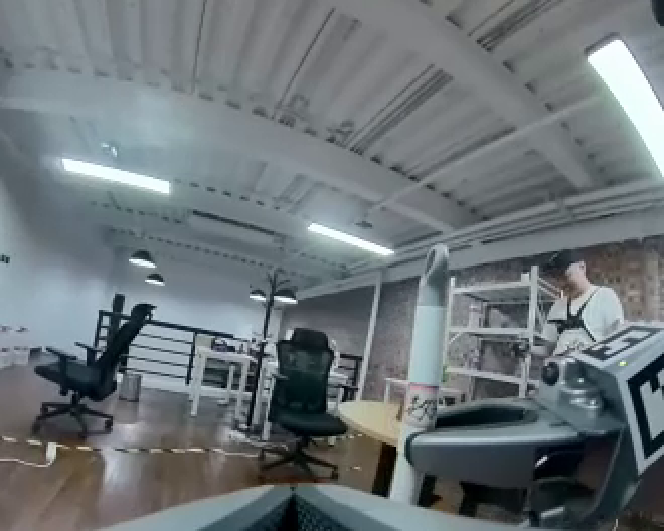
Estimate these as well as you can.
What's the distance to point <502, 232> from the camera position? 3.73m.
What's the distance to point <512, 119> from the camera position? 2.19m.
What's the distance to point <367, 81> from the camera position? 2.58m.
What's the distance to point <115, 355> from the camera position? 2.16m.
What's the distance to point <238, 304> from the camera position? 6.49m.
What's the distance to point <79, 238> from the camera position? 5.54m.
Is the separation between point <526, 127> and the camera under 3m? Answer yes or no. Yes.
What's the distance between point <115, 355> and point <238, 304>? 4.34m.
